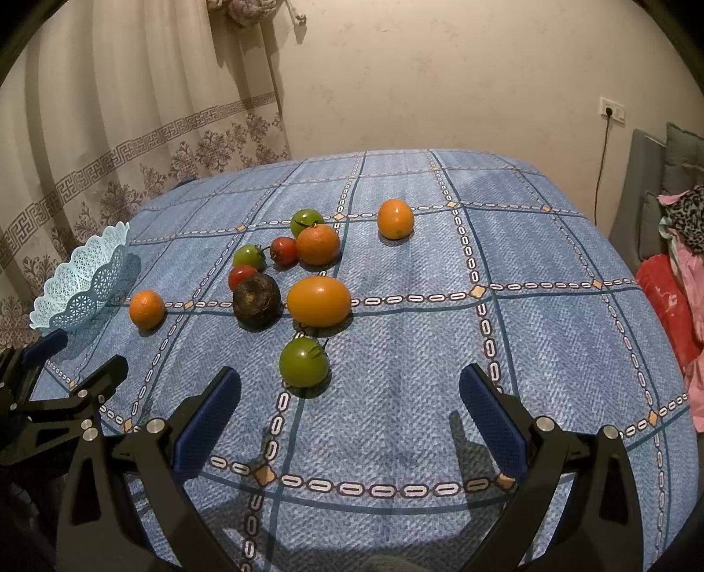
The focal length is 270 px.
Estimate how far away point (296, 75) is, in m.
0.844
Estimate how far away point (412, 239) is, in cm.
24.2
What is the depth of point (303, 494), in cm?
10.6
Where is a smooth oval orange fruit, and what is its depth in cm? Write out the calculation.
Location: (318, 302)
Endpoints: (286, 302), (351, 302)
Apparent size = 351 - 286 = 65 px
True size ≈ 4.4 cm
Depth = focal length · true size / apparent size = 270 · 4.4 / 65 = 18.3 cm
